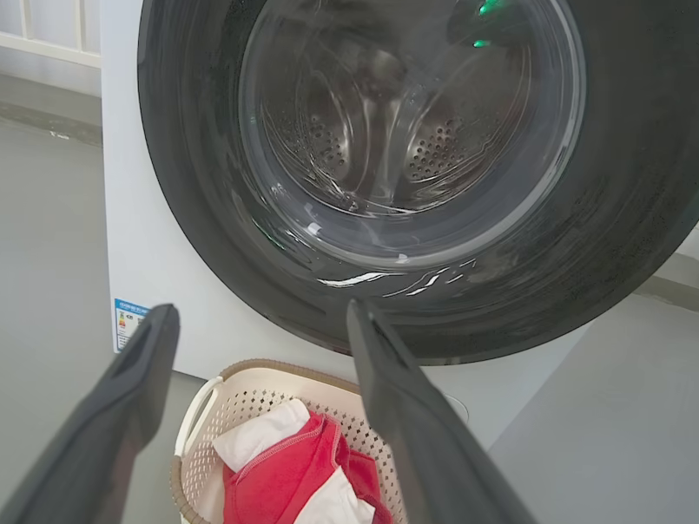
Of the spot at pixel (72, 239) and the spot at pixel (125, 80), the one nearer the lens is the spot at pixel (125, 80).
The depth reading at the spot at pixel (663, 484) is 783 mm.
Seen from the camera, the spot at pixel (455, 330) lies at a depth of 483 mm.
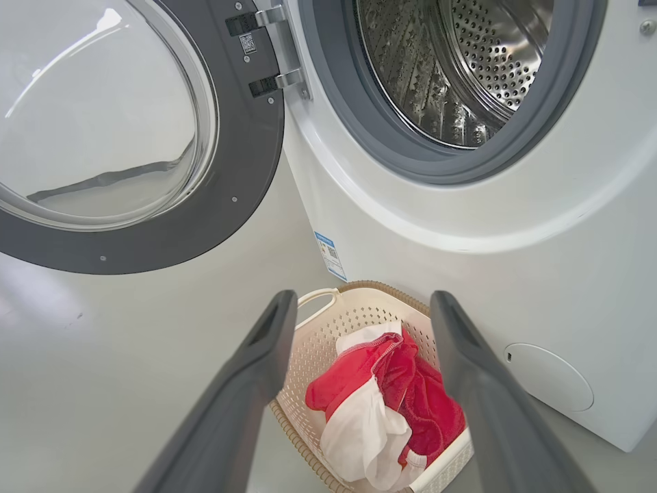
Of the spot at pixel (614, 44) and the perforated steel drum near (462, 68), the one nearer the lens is the spot at pixel (614, 44).
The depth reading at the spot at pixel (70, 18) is 362 mm.
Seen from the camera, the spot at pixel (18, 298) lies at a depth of 1091 mm.
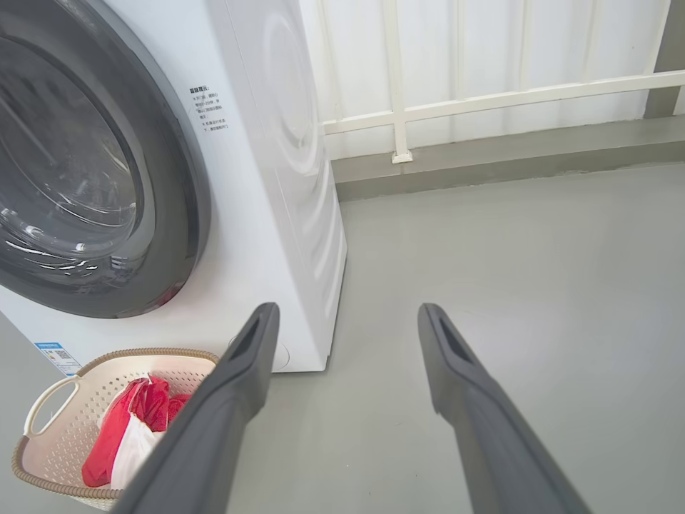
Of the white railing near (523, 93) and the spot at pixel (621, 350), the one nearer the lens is the spot at pixel (621, 350).
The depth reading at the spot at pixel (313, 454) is 528 mm.
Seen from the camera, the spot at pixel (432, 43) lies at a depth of 1182 mm.
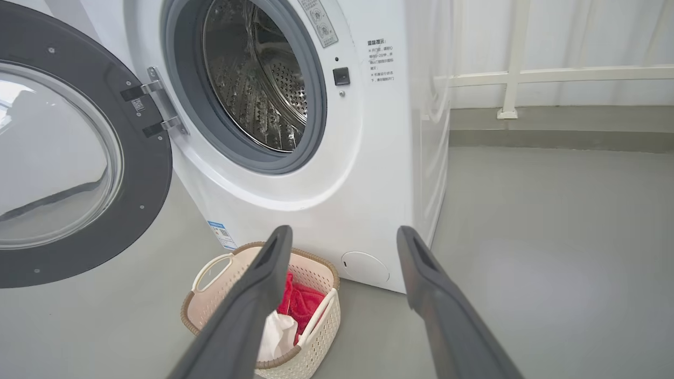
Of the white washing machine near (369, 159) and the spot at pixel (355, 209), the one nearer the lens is the white washing machine near (369, 159).
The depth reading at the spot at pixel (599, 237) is 620 mm.
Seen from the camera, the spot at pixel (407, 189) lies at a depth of 406 mm.
